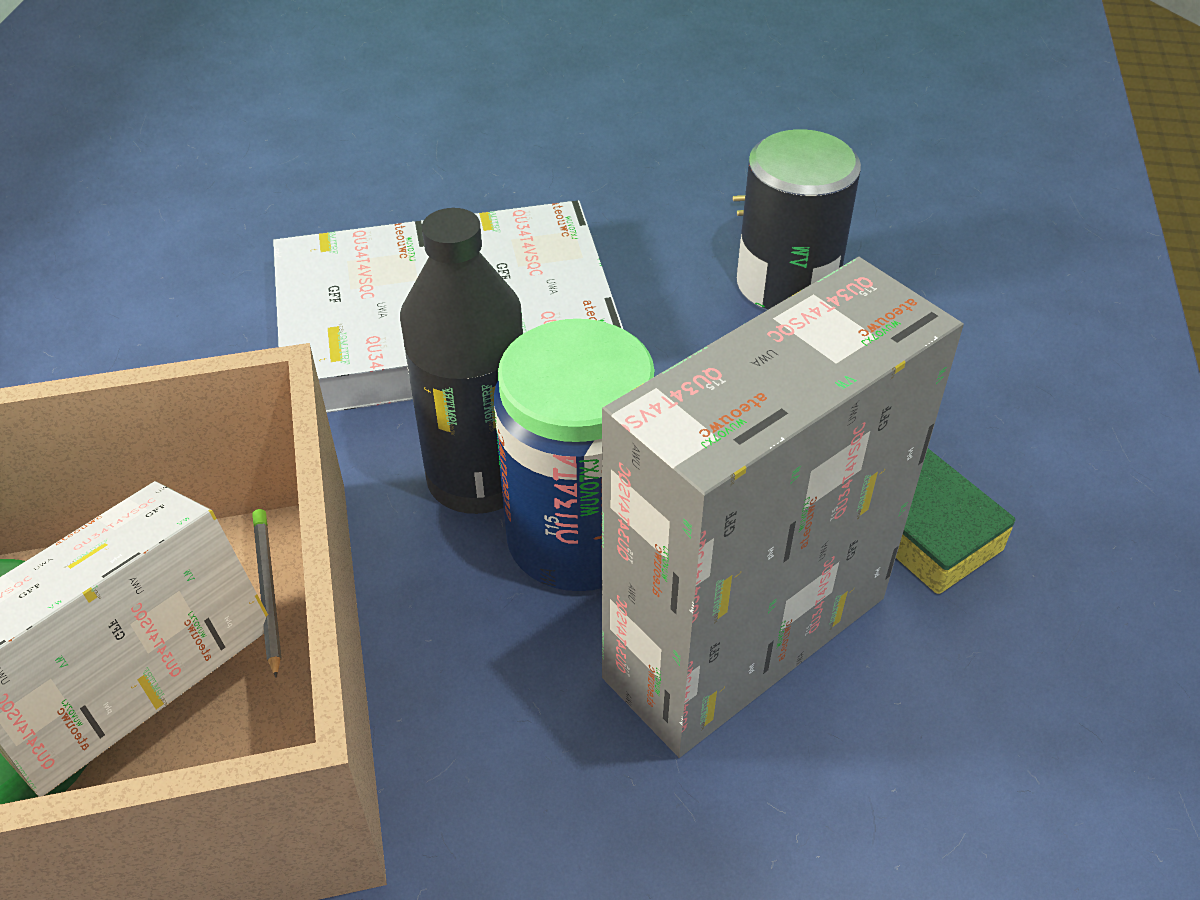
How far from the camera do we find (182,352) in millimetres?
832

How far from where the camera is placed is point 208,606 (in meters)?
0.595

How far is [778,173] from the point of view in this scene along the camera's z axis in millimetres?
786

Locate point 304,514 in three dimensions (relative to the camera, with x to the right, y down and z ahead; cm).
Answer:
(-14.2, 3.1, 57.7)

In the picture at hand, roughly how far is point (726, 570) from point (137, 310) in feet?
1.763

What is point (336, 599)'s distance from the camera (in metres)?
0.560

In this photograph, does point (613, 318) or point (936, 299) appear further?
point (936, 299)

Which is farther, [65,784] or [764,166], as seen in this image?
[764,166]

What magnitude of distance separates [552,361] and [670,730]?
198 mm

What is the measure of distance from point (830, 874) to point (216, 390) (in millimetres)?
405

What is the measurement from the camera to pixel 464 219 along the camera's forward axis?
0.618 meters

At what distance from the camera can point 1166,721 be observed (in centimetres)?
63.5

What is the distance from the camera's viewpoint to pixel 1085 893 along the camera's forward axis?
0.573m

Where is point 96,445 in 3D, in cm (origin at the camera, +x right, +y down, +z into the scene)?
(-27.8, -0.2, 66.4)

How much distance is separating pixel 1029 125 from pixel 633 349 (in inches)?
22.61

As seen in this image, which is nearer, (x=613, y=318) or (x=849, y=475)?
(x=849, y=475)

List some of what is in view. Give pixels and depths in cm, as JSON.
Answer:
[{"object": "can", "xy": [795, 213], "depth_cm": 78.9}, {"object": "box", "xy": [763, 495], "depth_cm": 50.3}]

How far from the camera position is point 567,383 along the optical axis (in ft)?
1.999
